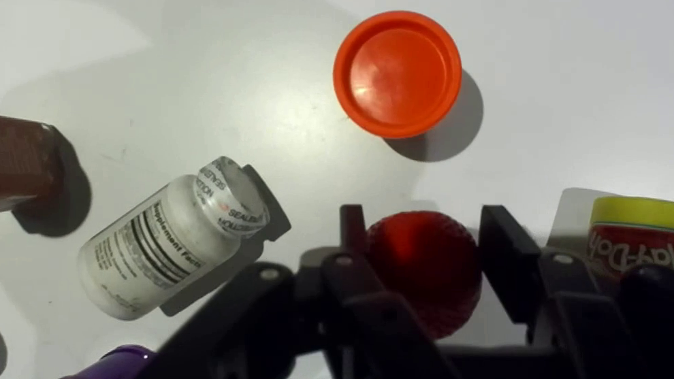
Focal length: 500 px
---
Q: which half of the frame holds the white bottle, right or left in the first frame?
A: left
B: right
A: A
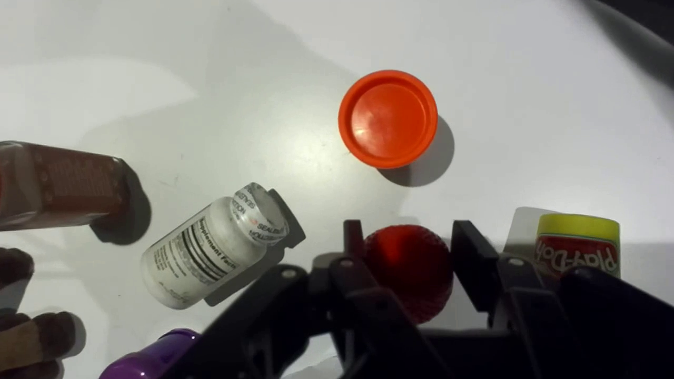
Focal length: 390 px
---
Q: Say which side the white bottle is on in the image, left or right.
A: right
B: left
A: B
